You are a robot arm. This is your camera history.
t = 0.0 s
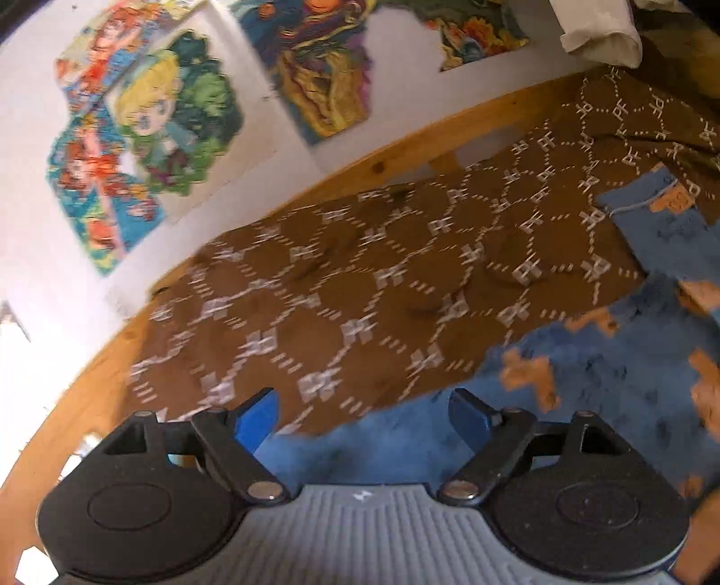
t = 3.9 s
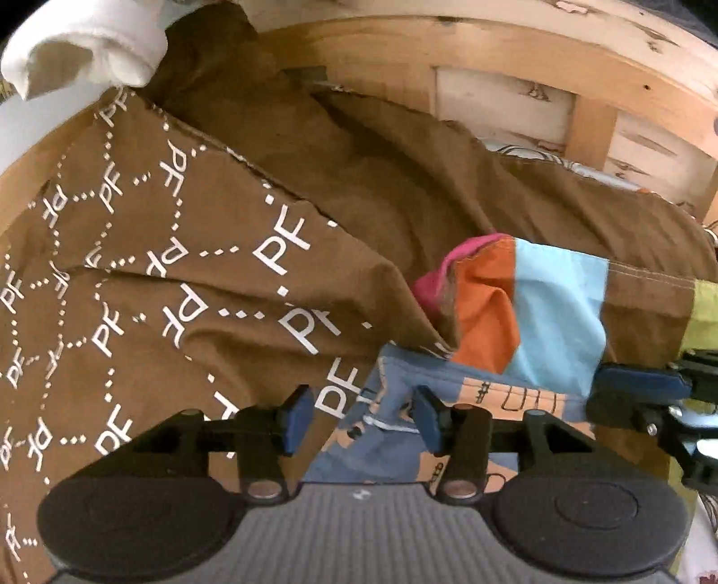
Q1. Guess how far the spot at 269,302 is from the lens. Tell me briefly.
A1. 13.7 centimeters, roughly.

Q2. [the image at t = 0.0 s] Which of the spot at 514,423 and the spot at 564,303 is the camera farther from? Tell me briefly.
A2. The spot at 564,303 lies farther out.

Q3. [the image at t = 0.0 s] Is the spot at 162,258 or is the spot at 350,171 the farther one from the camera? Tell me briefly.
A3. Probably the spot at 162,258.

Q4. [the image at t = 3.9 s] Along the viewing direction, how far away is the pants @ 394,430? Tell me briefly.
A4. Roughly 13.9 centimeters.

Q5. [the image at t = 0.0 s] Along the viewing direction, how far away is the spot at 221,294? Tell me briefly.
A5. 35.2 centimeters.

